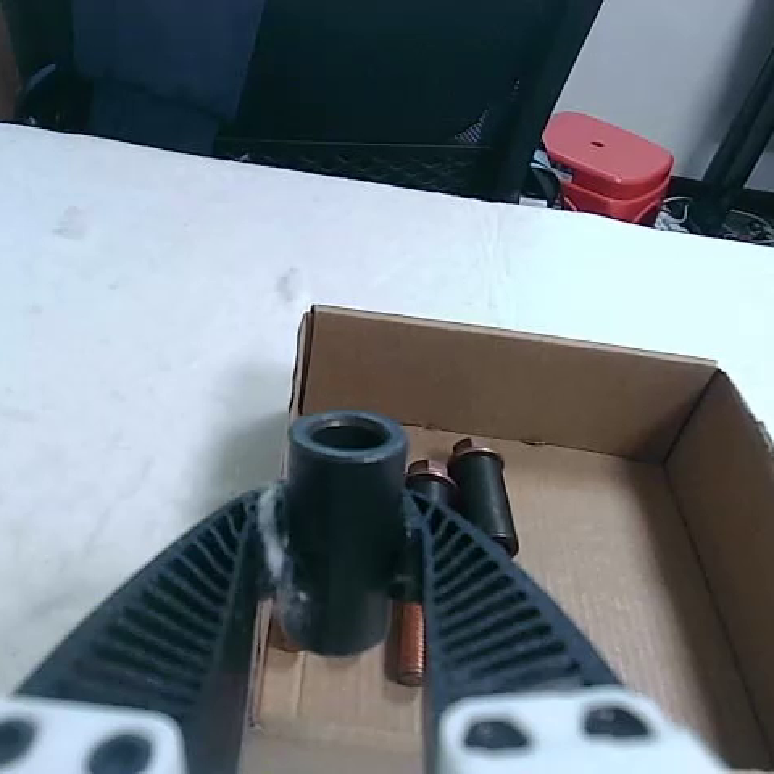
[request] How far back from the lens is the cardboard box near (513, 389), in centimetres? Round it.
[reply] ~28 centimetres.
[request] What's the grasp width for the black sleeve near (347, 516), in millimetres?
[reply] ~25 millimetres.
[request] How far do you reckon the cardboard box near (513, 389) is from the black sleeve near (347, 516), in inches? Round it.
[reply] ~7 inches.
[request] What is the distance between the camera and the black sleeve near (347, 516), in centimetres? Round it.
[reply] ~11 centimetres.
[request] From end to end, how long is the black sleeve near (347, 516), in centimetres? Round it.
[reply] ~4 centimetres.
